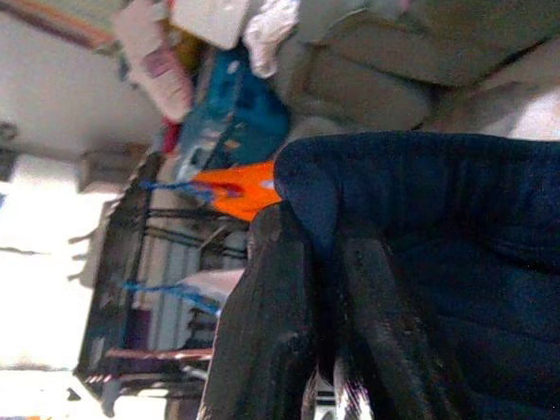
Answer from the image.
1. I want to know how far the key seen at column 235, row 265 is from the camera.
No key in view
